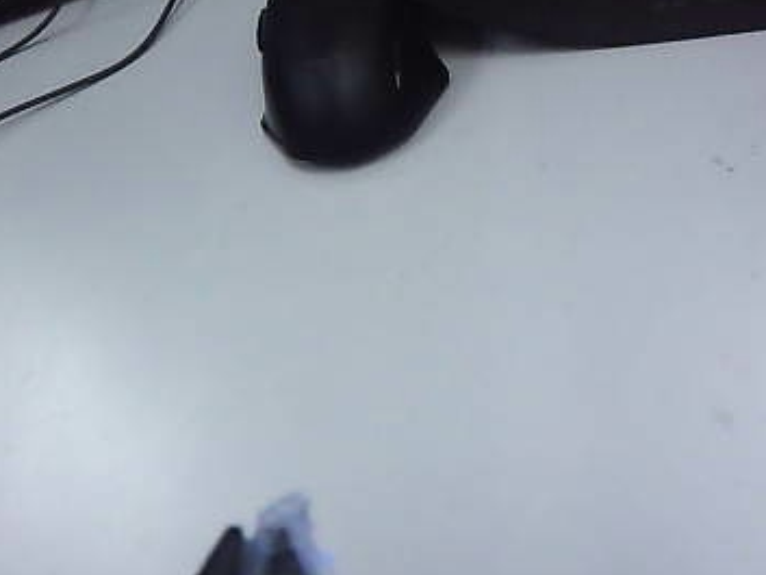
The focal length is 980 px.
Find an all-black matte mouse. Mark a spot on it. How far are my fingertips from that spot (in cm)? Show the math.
Where the fingertips would meet: at (254, 543), depth ~ 9.6 cm
All-black matte mouse: at (350, 59), depth ~ 32.8 cm
Forward = object depth - fingertip depth = 32.8 - 9.6 = 23.2 cm
Right of the fingertips ~ 1.0 cm
Down from the fingertips ~ -7.0 cm
Distance = sqrt(forward**2 + right**2 + down**2) = sqrt(23.2**2 + 1.0**2 + (-7.0)**2) = 24.3 cm
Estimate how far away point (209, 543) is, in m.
0.243
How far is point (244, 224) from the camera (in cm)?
32.8
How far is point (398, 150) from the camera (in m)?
0.329
